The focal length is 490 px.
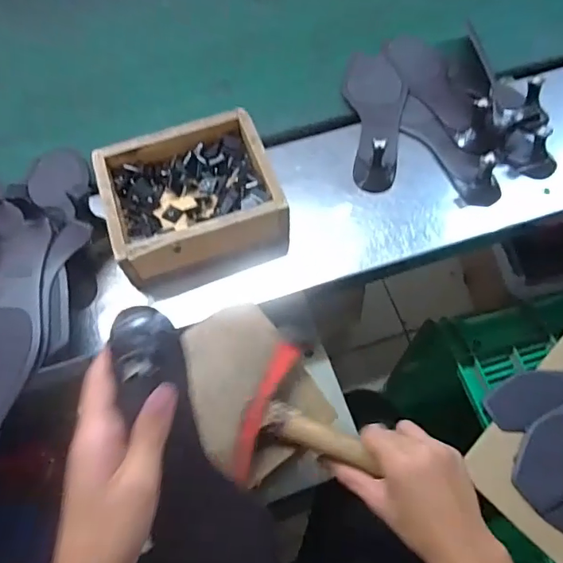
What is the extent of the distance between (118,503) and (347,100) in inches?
21.65

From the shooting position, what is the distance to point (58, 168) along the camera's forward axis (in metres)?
0.614

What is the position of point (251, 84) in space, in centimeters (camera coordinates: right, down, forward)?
(-4.2, -27.6, 69.3)

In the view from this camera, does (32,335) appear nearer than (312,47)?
Yes

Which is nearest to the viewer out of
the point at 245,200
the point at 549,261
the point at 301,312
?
the point at 245,200

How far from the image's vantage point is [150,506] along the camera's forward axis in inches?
11.77

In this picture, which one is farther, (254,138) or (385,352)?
(385,352)

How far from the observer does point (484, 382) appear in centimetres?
69.9

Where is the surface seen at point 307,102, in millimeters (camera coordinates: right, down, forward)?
(35, -239, 661)

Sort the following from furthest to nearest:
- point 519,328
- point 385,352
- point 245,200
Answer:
point 385,352 > point 519,328 > point 245,200

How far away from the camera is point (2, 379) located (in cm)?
42.9

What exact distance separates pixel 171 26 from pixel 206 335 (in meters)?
0.550

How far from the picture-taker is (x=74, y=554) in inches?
11.22

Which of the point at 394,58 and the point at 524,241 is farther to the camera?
the point at 524,241

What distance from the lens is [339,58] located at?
27.37 inches

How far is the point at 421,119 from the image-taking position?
0.615 m

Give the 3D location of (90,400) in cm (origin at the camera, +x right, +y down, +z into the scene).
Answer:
(-12.0, 7.5, 31.0)

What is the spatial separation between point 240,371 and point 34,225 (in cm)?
26.3

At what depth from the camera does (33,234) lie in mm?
502

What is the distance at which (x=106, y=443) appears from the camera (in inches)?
11.79

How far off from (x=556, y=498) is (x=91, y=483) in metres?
0.561

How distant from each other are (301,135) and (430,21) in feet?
0.926

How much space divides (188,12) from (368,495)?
0.739 meters
